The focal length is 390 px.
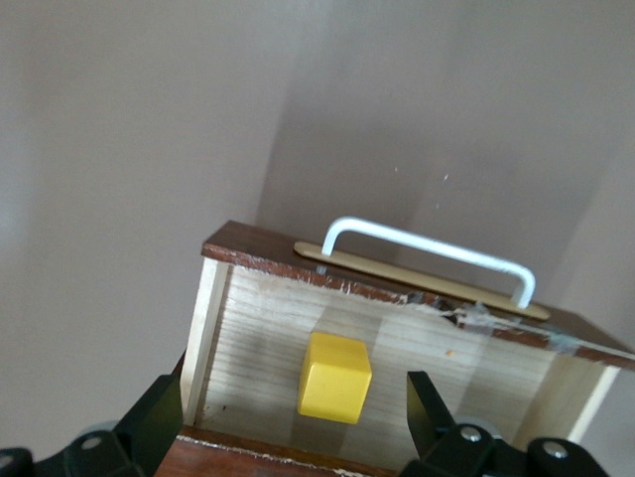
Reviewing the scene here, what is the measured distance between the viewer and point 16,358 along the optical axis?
495mm

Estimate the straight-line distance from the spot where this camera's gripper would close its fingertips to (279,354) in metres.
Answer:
0.189

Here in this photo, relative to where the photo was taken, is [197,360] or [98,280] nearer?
[197,360]

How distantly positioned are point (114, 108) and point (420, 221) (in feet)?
1.147

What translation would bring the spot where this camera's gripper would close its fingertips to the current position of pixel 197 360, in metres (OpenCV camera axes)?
(-0.083, 0.032, 0.129)

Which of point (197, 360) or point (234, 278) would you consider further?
point (234, 278)

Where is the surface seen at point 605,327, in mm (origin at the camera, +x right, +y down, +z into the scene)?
(355, 108, 472)

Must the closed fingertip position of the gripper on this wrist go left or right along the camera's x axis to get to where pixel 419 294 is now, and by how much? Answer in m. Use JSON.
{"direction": "right", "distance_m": 0.082}

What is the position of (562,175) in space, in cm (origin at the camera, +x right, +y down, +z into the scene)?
(26.3, -7.0, 41.4)

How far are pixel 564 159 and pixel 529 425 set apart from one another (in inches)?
10.80

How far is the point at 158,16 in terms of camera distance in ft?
1.220

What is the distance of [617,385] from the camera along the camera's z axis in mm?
498

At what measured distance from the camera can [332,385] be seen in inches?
11.64

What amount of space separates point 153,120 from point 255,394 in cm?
29.6

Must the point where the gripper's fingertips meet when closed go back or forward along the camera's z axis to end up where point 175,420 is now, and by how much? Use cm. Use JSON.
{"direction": "back", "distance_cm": 2.1}

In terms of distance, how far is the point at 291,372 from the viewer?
13.80 inches

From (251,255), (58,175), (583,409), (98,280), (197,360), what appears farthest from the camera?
(98,280)

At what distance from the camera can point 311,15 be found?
37.0cm

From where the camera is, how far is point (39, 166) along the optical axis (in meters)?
0.418

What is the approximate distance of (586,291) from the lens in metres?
0.457

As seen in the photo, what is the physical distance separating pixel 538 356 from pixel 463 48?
0.303m

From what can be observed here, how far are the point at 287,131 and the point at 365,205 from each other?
0.381 ft

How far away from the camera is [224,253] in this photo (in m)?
0.248

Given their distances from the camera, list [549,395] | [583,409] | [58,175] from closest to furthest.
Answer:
[583,409]
[549,395]
[58,175]

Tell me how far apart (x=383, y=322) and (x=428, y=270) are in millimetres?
139

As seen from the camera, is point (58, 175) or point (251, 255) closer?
point (251, 255)

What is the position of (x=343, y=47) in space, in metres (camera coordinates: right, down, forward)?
(0.024, -0.191, 0.378)
